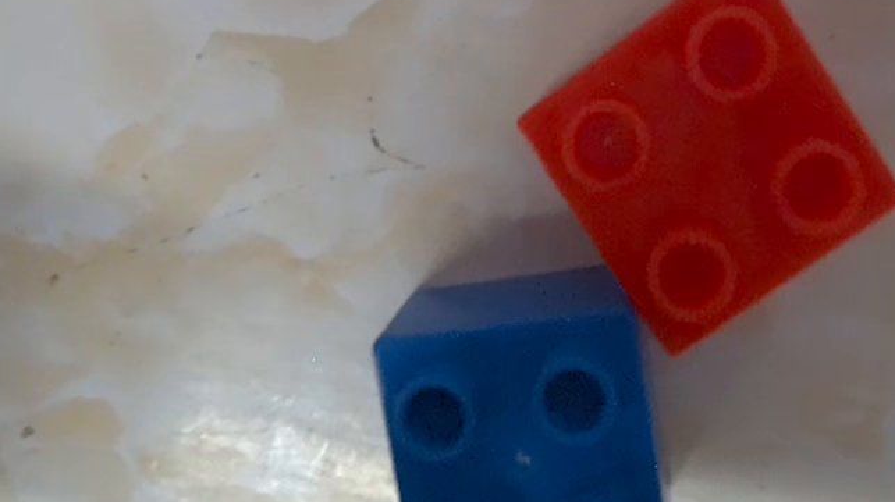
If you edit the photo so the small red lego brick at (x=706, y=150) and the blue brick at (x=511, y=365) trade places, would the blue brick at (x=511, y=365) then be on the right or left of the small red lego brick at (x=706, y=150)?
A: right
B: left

A

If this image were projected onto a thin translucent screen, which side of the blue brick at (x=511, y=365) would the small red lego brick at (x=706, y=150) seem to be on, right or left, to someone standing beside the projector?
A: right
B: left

A

